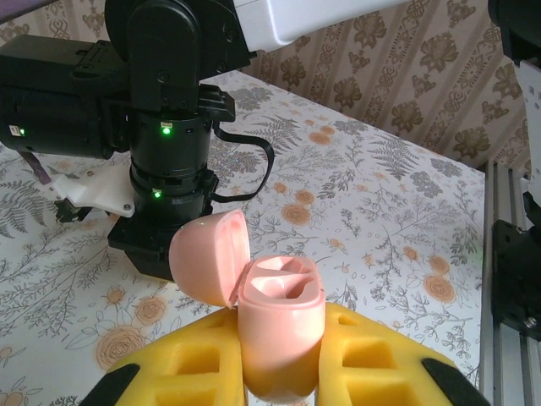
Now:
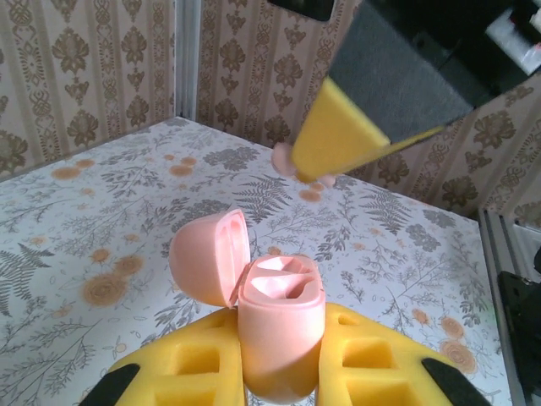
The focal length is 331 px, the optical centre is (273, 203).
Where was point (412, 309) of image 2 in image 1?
[403, 247]
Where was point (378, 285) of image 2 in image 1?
[375, 223]
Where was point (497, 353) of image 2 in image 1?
[477, 288]
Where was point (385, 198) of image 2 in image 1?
[394, 145]
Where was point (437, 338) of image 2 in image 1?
[423, 272]
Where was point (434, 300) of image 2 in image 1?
[426, 240]
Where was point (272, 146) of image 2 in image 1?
[287, 88]
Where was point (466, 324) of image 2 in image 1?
[452, 263]
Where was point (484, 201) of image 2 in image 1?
[495, 153]
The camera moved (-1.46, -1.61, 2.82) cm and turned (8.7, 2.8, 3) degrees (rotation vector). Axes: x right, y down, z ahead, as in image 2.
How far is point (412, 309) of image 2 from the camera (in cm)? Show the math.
In image 1: (403, 247)
Lens distortion: small
With the camera's turn undone = (403, 247) rotated by (-8.7, -2.8, -3) degrees = (392, 292)
Disparity in x = 392 - 412 = -20 px
Pixels from centre = 392 - 273 = 119 px
Depth = (focal length * move right - pixels from centre * move ahead) / disparity = (331 * (-1.46) - 119 * 2.82) / (-20) = (-483.26 - 335.58) / (-20) = -818.84 / (-20) = 40.9 cm
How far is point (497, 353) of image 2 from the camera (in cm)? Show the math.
In image 1: (477, 288)
Lens distortion: small
With the camera's turn undone = (477, 288) rotated by (-8.7, -2.8, -3) degrees = (470, 330)
Disparity in x = 470 - 497 = -27 px
Pixels from centre = 470 - 273 = 197 px
Depth = (focal length * move right - pixels from centre * move ahead) / disparity = (331 * (-1.46) - 197 * 2.82) / (-27) = (-483.26 - 555.54) / (-27) = -1038.8 / (-27) = 38.5 cm
